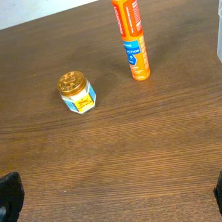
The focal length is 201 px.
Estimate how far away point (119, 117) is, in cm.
27.3
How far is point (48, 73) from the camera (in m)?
0.384
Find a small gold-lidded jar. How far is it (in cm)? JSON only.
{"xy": [75, 92], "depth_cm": 26.2}
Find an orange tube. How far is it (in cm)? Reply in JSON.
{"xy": [130, 40], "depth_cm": 25.4}
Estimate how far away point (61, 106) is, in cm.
31.6
